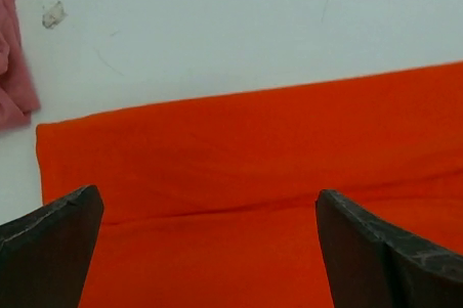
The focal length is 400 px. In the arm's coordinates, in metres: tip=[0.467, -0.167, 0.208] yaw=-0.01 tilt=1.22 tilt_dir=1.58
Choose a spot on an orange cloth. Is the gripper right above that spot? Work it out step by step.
Orange cloth: at (206, 263)
Spot straight below the gripper: (228, 247)
Offset right in the picture ≈ -0.018 m
Offset up in the picture ≈ -0.012 m
Picture right, in the arm's axes = (cos(yaw), sin(yaw)) = (cos(-0.01), sin(-0.01)) = (1.000, -0.010)
Picture up, in the arm's axes = (-sin(yaw), cos(yaw)) = (0.010, 1.000)
Move = offset right * picture right + offset up * picture up = -0.018 * (1.000, -0.010) + (-0.012) * (0.010, 1.000) = (-0.018, -0.012) m
Target = tip + move = (0.467, -0.167) + (-0.018, -0.012) = (0.449, -0.179) m
Length of the move = sqrt((-0.018)^2 + (-0.012)^2) = 0.022 m
Lined up (within 0.02 m)? 0.022 >= 0.02, so no
